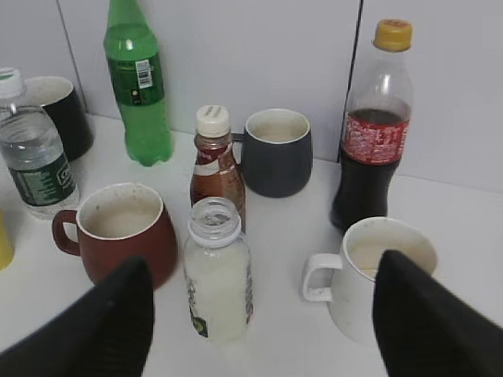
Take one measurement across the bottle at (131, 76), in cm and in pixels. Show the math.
True size ~ 5.6 cm
Endpoints: (112, 80), (162, 72)
Size in pixels = sqrt((162 - 112)**2 + (80 - 72)**2) = 51 px
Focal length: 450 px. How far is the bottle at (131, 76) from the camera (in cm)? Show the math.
Depth = focal length * true size / size in pixels = 450 * 5.6 / 51 = 49.4 cm
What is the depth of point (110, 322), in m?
0.089
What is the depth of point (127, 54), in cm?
49.1
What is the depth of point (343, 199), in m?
0.480
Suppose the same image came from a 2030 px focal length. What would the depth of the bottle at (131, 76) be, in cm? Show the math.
Depth = focal length * true size / size in pixels = 2030 * 5.6 / 51 = 222.9 cm
